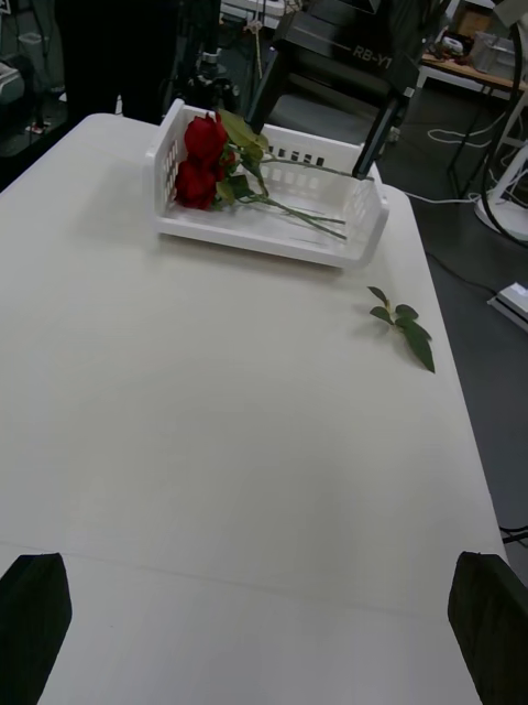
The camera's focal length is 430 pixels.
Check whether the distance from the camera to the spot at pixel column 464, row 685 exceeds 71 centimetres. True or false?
false
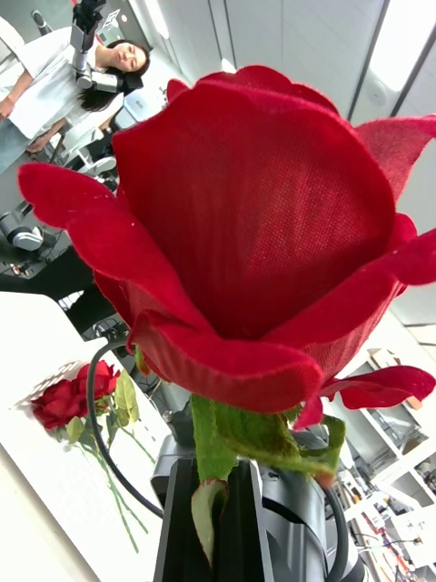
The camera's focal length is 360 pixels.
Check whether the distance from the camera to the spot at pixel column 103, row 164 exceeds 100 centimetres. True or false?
true
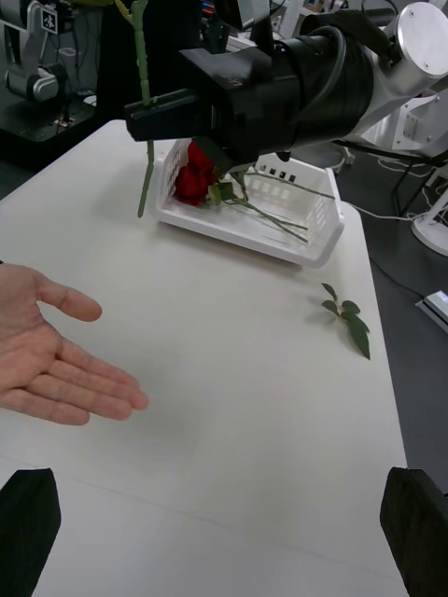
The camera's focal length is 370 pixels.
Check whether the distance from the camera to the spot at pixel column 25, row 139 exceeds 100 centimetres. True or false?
true
